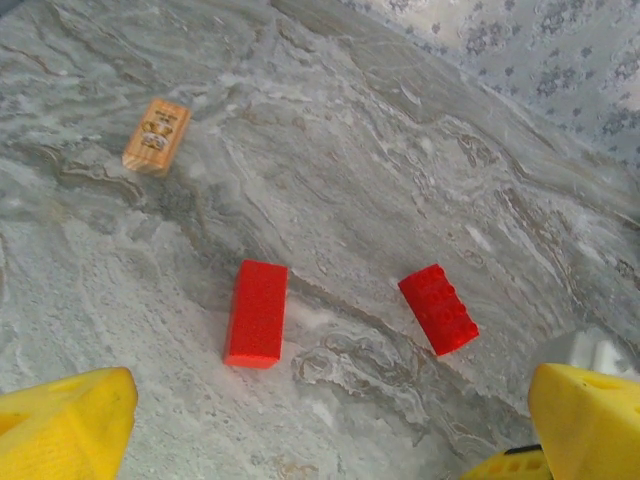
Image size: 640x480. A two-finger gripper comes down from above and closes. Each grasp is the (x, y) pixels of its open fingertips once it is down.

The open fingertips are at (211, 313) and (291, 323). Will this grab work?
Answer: Yes

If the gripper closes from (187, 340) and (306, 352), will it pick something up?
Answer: Yes

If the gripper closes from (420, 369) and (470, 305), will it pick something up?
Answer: Yes

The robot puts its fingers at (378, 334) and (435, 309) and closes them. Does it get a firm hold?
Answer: No

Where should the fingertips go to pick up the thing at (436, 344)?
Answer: [[403, 333], [460, 291]]

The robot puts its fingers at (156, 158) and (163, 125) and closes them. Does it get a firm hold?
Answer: No

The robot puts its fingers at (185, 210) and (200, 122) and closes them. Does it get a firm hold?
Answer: No

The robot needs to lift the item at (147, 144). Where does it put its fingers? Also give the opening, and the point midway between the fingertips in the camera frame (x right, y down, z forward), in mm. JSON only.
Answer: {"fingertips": [[123, 129], [193, 151]], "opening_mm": 51, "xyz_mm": [-124, -75, 293]}

